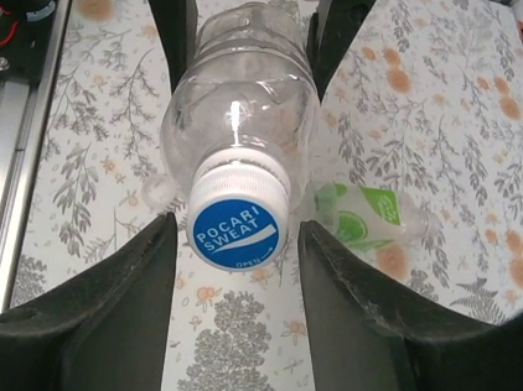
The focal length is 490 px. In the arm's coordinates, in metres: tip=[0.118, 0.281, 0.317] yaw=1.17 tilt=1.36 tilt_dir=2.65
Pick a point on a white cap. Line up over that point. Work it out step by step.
White cap: pixel (238, 201)
Where the gripper would land: (237, 230)
Gap right in the picture: about -0.006 m
Gap up in the picture: about 0.002 m
Picture right, in the arm's axes = (cos(yaw), sin(yaw)) = (cos(1.17), sin(1.17)) = (0.390, 0.921)
Picture up, in the arm's axes = (-sin(yaw), cos(yaw)) = (-0.921, 0.390)
Move = gap right * picture right + gap up * picture up = -0.006 * (0.390, 0.921) + 0.002 * (-0.921, 0.390) = (-0.004, -0.005) m
Goal = tip + move = (0.118, 0.281) + (-0.004, -0.005) = (0.114, 0.276) m
Distance to move = sqrt((-0.004)^2 + (-0.005)^2) = 0.006 m
Lined up to begin with (within 0.02 m)? 0.006 < 0.02, so yes
